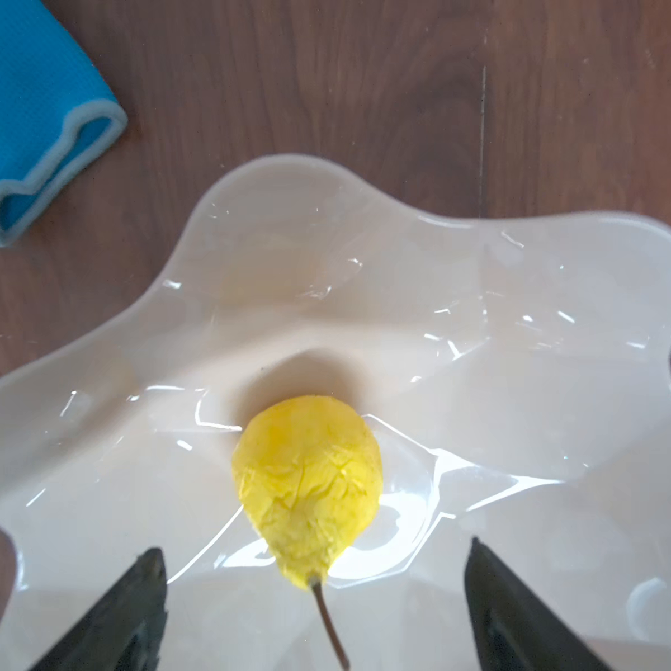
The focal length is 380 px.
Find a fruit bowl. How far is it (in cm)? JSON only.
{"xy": [590, 518], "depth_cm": 15.8}
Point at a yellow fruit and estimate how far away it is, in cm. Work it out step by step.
Pixel: (306, 464)
Edges: (251, 522), (377, 445)
Apparent size = √((377 - 251)² + (522 - 445)²) = 148 px
Physical size ≈ 5.1 cm
Depth = focal length × physical size / apparent size = 380 × 5.1 / 148 = 13.1 cm
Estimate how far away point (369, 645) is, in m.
0.173
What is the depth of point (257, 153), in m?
0.148
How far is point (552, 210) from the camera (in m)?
0.158
